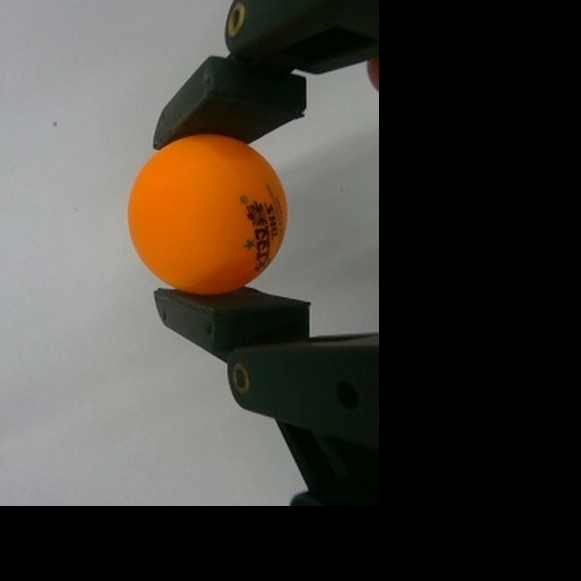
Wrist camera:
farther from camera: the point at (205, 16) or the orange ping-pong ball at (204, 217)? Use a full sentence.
Between the point at (205, 16) and the orange ping-pong ball at (204, 217), the object deeper in the scene is the point at (205, 16).
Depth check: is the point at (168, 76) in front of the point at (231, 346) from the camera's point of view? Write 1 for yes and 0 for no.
0
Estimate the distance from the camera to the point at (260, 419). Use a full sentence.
The z-distance from the camera to the point at (260, 419) is 7.3 inches.
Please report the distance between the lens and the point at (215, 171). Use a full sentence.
From where the picture was taken, the point at (215, 171) is about 3.3 inches away.
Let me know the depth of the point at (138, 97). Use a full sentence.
From the lens, the point at (138, 97) is about 6.8 inches away.
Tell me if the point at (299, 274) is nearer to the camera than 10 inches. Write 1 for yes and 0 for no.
1
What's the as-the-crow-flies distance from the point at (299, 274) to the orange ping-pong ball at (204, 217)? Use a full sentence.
In the real scene, the point at (299, 274) and the orange ping-pong ball at (204, 217) are separated by 4.2 inches, point to point.
